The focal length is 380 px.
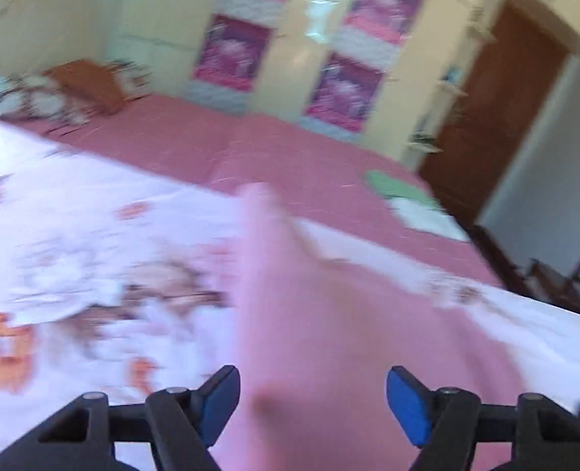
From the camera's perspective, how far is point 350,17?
2.062m

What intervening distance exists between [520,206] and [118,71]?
10.295ft

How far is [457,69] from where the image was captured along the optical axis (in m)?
2.522

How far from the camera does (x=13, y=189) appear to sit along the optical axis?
298 mm

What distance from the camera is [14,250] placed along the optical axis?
0.243 meters

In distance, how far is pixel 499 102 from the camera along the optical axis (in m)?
2.705

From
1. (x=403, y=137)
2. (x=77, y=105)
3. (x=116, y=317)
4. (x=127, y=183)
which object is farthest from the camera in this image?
(x=403, y=137)

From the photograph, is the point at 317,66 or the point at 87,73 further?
the point at 317,66

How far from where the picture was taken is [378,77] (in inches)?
89.01

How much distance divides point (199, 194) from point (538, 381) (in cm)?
41.6

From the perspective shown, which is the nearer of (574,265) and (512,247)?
(574,265)

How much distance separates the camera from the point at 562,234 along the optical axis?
7.668 feet

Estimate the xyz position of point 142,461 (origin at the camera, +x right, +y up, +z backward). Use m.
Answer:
(-0.076, -0.108, -0.155)

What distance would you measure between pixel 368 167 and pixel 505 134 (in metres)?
1.994

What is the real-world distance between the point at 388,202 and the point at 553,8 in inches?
84.09

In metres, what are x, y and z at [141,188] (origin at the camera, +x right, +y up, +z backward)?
(-0.151, 0.051, -0.369)

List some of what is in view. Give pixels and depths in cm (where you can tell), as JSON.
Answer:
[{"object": "floral bedsheet", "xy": [46, 264], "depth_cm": 24.6}, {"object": "pink sweater", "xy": [327, 326]}]

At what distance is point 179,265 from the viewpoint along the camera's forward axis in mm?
298
